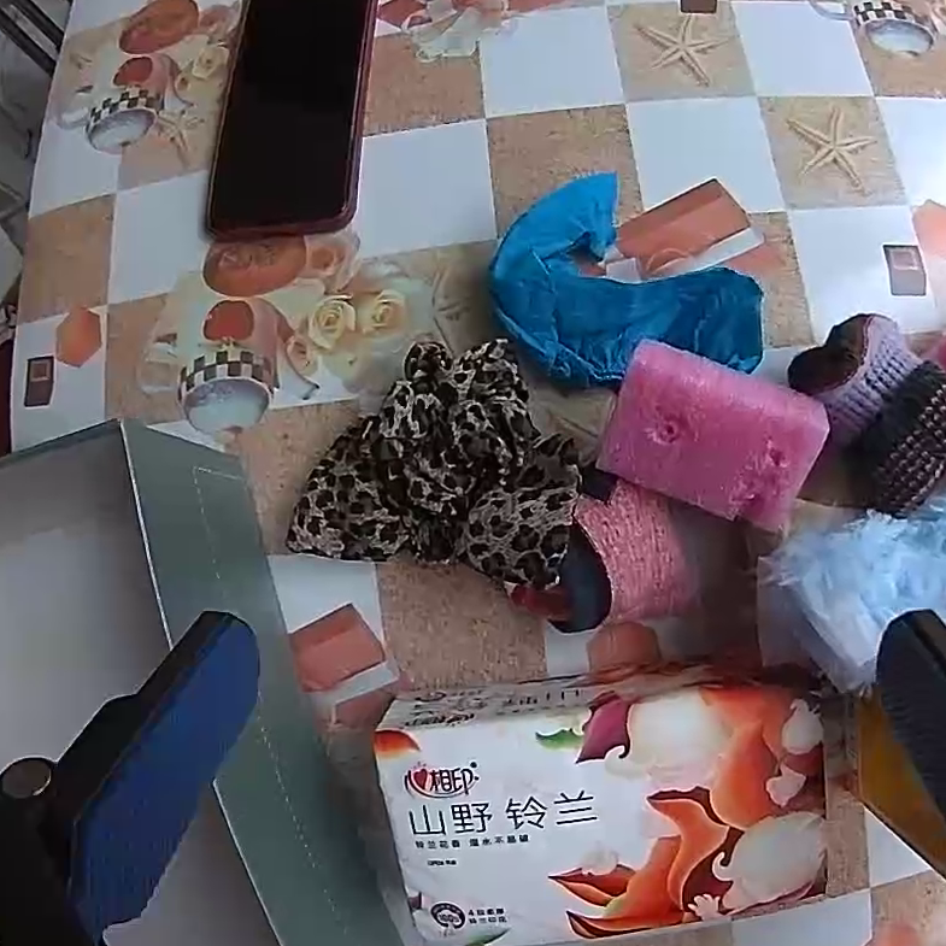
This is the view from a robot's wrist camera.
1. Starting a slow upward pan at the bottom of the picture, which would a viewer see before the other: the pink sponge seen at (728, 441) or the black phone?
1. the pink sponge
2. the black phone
1.
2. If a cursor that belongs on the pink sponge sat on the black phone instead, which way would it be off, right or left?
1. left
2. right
1.
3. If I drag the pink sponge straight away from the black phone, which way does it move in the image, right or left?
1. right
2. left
1.
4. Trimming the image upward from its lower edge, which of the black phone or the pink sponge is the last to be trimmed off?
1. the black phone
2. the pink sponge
1.
